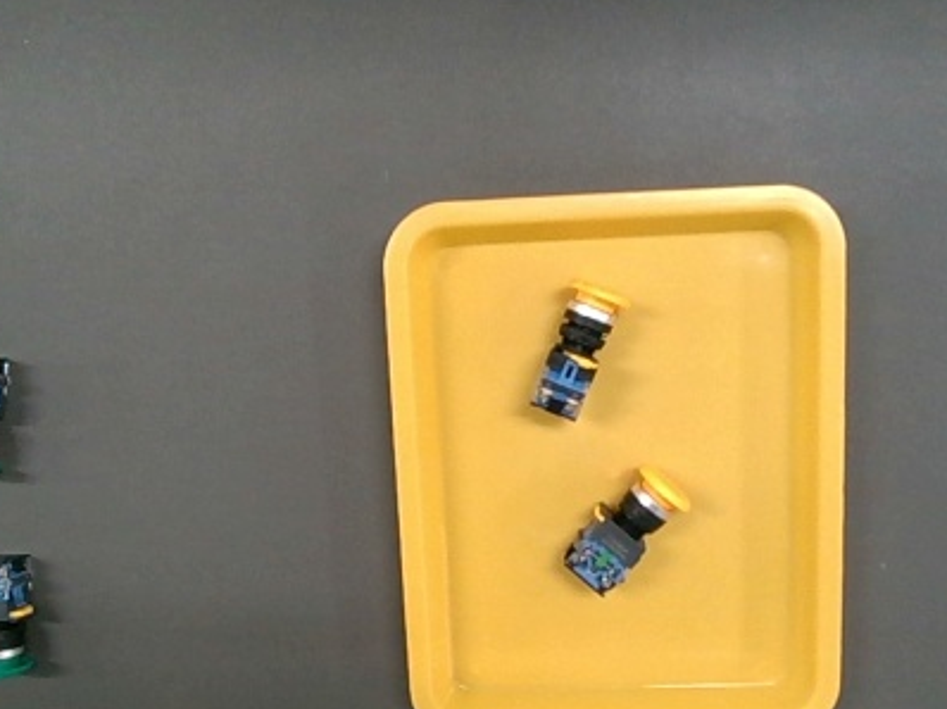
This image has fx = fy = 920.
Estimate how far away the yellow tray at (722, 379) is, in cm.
54.7
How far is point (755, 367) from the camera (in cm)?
56.0
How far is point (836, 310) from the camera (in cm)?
53.0
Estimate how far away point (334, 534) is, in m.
0.598
